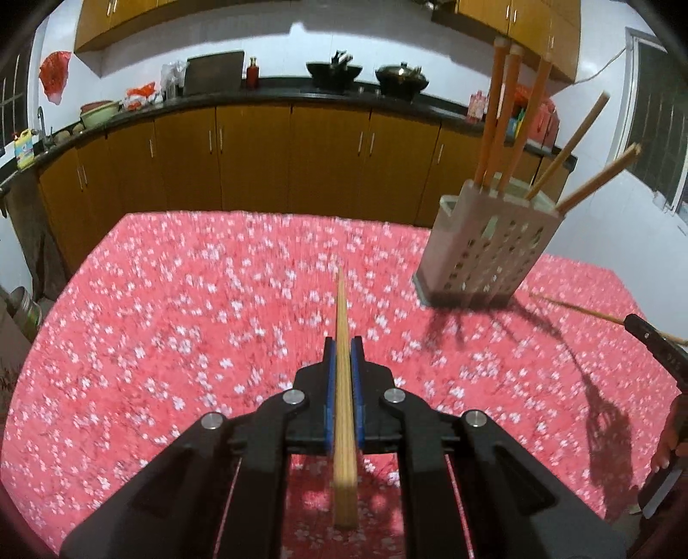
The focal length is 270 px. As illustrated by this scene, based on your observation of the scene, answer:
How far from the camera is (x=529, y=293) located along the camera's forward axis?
0.32m

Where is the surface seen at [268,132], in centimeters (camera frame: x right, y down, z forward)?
(-36.0, -71.5, 109.8)

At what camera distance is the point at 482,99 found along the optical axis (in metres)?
1.37

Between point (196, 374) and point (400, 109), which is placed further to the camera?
point (400, 109)

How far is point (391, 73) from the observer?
1107mm

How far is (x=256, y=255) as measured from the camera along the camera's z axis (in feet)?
0.99

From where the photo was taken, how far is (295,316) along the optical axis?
0.807 ft

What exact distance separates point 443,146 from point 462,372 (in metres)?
1.35

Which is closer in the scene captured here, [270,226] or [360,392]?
[360,392]

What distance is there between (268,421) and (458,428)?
56mm

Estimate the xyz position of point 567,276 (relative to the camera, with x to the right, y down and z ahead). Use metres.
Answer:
(0.449, -0.009, 0.387)

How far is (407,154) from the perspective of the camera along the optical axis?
124.0 centimetres

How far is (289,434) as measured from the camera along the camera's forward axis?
6.3 cm

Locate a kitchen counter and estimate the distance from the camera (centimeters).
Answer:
(258, 93), 102.3 centimeters

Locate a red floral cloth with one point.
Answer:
(172,327)

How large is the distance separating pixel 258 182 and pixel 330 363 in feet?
4.50

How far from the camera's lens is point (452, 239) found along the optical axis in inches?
8.73

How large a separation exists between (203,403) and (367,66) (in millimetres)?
1895

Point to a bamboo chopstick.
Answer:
(343,318)

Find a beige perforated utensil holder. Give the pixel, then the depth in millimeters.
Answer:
[495, 254], 231 millimeters

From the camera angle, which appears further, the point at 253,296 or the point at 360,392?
the point at 253,296
